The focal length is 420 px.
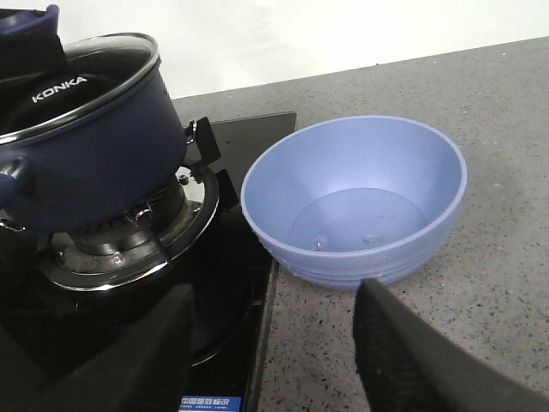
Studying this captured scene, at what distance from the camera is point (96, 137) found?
0.930ft

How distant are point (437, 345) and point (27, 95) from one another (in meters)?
0.305

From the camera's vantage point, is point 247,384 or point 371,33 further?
point 371,33

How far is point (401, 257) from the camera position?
23.5 centimetres

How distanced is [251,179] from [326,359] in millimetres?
133

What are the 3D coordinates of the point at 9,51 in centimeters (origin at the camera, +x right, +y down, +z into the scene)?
(-18.2, -9.9, 28.7)

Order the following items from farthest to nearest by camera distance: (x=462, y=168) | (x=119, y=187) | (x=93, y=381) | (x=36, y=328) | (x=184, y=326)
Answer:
1. (x=36, y=328)
2. (x=119, y=187)
3. (x=462, y=168)
4. (x=184, y=326)
5. (x=93, y=381)

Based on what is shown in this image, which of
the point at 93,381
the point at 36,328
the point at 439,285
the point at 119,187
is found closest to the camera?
the point at 93,381

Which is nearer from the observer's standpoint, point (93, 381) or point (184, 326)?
point (93, 381)

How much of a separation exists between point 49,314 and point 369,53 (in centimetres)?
47.0

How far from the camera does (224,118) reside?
21.54 inches

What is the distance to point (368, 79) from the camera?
538 mm

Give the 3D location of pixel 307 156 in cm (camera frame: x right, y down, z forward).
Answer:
(2.5, -3.4, 34.7)

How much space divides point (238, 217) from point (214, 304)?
0.310 ft

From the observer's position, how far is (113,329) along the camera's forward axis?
319mm

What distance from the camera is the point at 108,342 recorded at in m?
0.311

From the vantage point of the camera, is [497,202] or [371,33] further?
[371,33]

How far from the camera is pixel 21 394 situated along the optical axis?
0.293 m

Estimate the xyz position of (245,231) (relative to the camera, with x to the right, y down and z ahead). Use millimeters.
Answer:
(-28, 30, 370)

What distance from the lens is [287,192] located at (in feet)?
1.110

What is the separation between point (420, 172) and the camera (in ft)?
1.051

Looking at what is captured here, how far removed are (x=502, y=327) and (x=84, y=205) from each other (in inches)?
11.39

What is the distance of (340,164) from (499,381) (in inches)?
11.57
